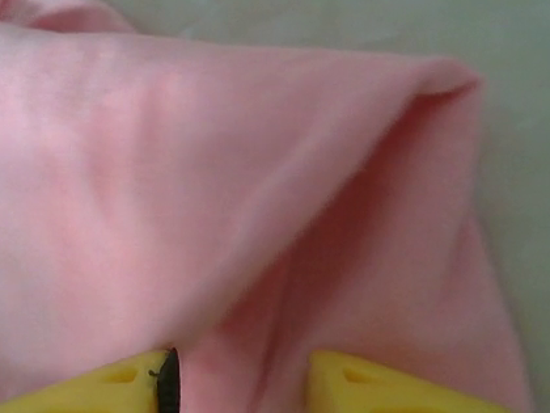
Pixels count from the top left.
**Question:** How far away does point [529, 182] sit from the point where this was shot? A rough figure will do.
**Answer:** The camera is 99 millimetres from point [529, 182].

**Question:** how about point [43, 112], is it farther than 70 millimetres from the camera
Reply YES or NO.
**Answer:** YES.

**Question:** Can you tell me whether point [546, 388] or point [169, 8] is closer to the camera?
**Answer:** It's point [546, 388].

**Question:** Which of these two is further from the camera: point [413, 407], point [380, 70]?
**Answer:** Point [380, 70] sits farther back.

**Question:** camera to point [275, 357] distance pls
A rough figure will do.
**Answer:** 110 millimetres from the camera.

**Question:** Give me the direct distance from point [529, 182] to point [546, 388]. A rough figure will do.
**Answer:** Straight line: 37 millimetres.

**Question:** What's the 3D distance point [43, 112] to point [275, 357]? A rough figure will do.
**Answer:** Approximately 87 millimetres.

